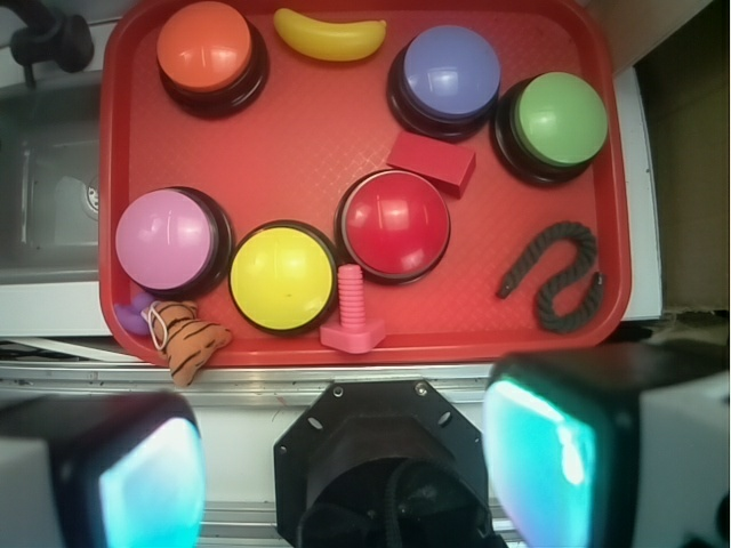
**open gripper how much for the yellow button in cm?**
roughly 7.6 cm

**How far away from the viewer does the red tray sit in cm?**
roughly 29.3 cm

**How far is the small glossy yellow banana from where the picture was taken in cm?**
roughly 27.7 cm

